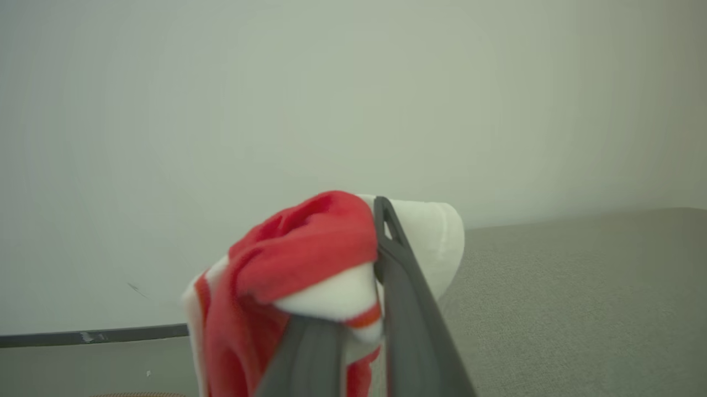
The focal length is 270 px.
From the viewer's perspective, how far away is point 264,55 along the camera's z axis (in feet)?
1.680

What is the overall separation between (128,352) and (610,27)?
1.352 m

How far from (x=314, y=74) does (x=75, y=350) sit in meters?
0.978

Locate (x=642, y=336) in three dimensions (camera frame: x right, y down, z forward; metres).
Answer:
(0.304, 0.149, 0.270)

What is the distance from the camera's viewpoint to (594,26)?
0.504 metres

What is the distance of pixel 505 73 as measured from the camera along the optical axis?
1.760ft

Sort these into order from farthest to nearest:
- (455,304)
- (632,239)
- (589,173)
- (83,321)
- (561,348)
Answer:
(83,321)
(589,173)
(632,239)
(455,304)
(561,348)

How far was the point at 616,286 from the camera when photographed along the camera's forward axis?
0.343 metres

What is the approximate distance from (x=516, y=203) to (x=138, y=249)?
0.950 metres

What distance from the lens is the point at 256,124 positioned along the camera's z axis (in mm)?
563

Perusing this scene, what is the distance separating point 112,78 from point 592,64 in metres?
0.959

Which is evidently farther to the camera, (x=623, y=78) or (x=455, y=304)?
(x=623, y=78)

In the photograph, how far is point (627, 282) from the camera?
13.64 inches

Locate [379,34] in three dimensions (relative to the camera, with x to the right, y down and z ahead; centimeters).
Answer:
(4.6, -30.2, 50.5)

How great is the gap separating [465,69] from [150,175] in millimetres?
709

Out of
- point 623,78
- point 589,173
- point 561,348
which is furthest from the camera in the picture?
point 589,173

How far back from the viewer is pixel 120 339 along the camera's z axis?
2.413 feet

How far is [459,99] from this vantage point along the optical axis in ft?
1.825

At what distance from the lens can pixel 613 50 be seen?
1.716 feet

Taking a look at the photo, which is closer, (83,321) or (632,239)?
(632,239)

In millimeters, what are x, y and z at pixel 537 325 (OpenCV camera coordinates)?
(207, 148, 303)

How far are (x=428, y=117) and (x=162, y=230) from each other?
67.9 centimetres

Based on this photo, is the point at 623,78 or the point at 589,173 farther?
the point at 589,173
